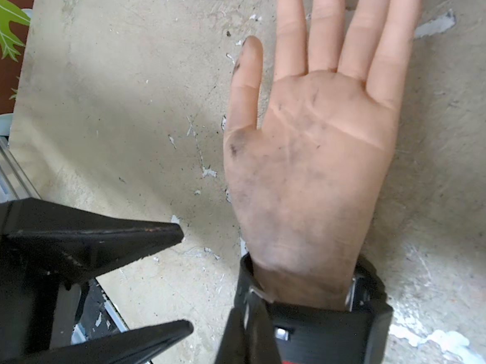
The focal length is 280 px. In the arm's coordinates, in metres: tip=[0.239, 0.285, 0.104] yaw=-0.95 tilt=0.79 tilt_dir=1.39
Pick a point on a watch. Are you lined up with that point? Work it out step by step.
Watch: pixel (331, 333)
Spot straight below the gripper: (296, 287)
Error right in the picture ≈ 0.017 m
Error up in the picture ≈ -0.013 m
Picture right, in the arm's axes = (cos(yaw), sin(yaw)) = (cos(-0.95), sin(-0.95)) = (0.582, -0.813)
Picture up, in the arm's axes = (-sin(yaw), cos(yaw)) = (0.813, 0.582)
Move = error right × picture right + error up × picture up = 0.017 × (0.582, -0.813) + (-0.013) × (0.813, 0.582) = (-0.001, -0.021) m
New position = tip + move = (0.239, 0.285) + (-0.001, -0.021) = (0.238, 0.264) m
Length of the move = √((-0.001)² + (-0.021)²) = 0.021 m
Lined up (within 0.02 m)? 0.021 ≥ 0.02, so no
